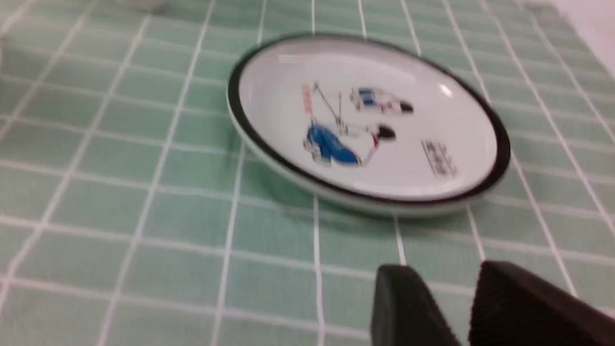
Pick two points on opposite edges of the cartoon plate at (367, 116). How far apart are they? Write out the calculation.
Actual size ≈ 18.4 cm
Edge pixels: (233, 67), (499, 181)
Apparent size = √((499 − 233)² + (181 − 67)²) = 289 px
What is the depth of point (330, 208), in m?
0.31
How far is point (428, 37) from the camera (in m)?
0.49
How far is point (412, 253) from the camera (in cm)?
29.2
